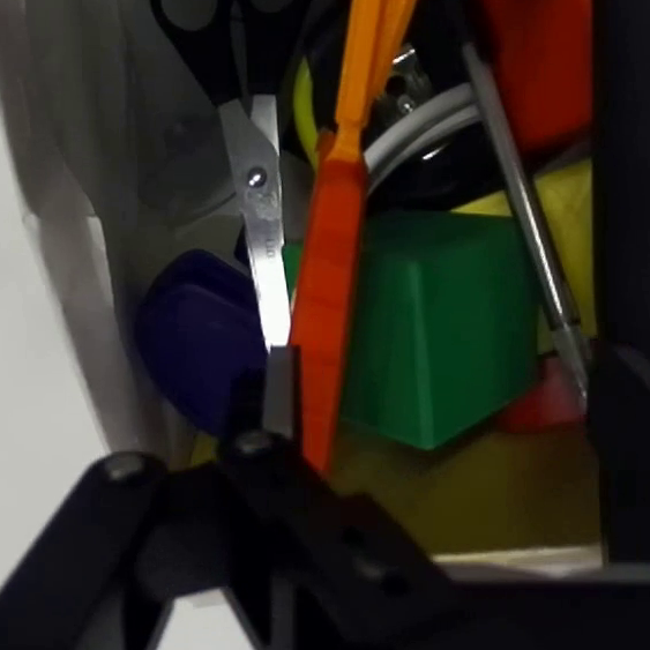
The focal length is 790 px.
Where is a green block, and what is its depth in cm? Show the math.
Position in the image: (439, 371)
Edges: (430, 448), (461, 215)
Span in pixels = sqrt((461 - 430)**2 + (448 - 215)**2) = 235 px
True span ~ 6.2 cm
Depth = focal length * true span / span in pixels = 790 * 6.2 / 235 = 20.8 cm
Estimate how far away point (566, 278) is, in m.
0.214
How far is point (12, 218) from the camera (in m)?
0.297
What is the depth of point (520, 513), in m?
0.239
